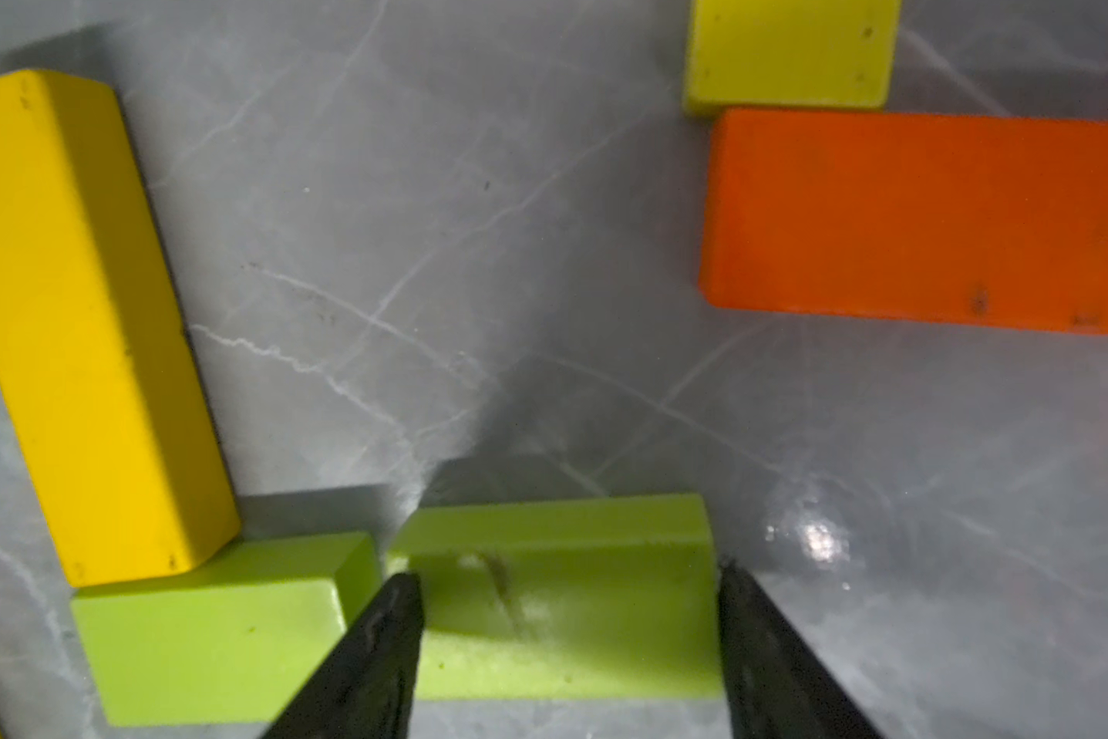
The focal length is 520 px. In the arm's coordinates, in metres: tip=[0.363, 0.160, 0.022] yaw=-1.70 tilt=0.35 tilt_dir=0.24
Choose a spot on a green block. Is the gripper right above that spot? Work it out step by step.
Green block: pixel (560, 655)
Going straight down, the gripper lands at: (549, 603)
Error right in the picture ~ 0.003 m
Error up in the picture ~ -0.005 m
Picture right, in the arm's axes = (cos(yaw), sin(yaw)) = (cos(-1.70), sin(-1.70)) = (-0.129, -0.992)
Picture up, in the arm's axes = (-sin(yaw), cos(yaw)) = (0.992, -0.129)
Move = error right * picture right + error up * picture up = 0.003 * (-0.129, -0.992) + (-0.005) * (0.992, -0.129) = (-0.005, -0.002) m
New position = tip + move = (0.363, 0.160) + (-0.005, -0.002) = (0.358, 0.158) m
Length of the move = sqrt((-0.005)**2 + (-0.002)**2) = 0.005 m
Lined up (within 0.02 m)? 0.005 < 0.02, so yes
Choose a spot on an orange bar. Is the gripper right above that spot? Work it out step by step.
Orange bar: pixel (992, 221)
Going straight down, the gripper lands at: (549, 603)
Error right in the picture ~ 0.064 m
Error up in the picture ~ 0.065 m
Picture right, in the arm's axes = (cos(yaw), sin(yaw)) = (cos(-1.70), sin(-1.70)) = (-0.129, -0.992)
Picture up, in the arm's axes = (-sin(yaw), cos(yaw)) = (0.992, -0.129)
Move = error right * picture right + error up * picture up = 0.064 * (-0.129, -0.992) + 0.065 * (0.992, -0.129) = (0.056, -0.072) m
New position = tip + move = (0.363, 0.160) + (0.056, -0.072) = (0.419, 0.088) m
Length of the move = sqrt(0.056**2 + (-0.072)**2) = 0.091 m
Lined up (within 0.02 m)? 0.091 >= 0.02, so no
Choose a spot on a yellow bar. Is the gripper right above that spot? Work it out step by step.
Yellow bar: pixel (64, 325)
Going straight down, the gripper lands at: (549, 603)
Error right in the picture ~ -0.091 m
Error up in the picture ~ 0.046 m
Picture right, in the arm's axes = (cos(yaw), sin(yaw)) = (cos(-1.70), sin(-1.70)) = (-0.129, -0.992)
Picture up, in the arm's axes = (-sin(yaw), cos(yaw)) = (0.992, -0.129)
Move = error right * picture right + error up * picture up = -0.091 * (-0.129, -0.992) + 0.046 * (0.992, -0.129) = (0.057, 0.084) m
New position = tip + move = (0.363, 0.160) + (0.057, 0.084) = (0.420, 0.244) m
Length of the move = sqrt(0.057**2 + 0.084**2) = 0.102 m
Lined up (within 0.02 m)? 0.102 >= 0.02, so no
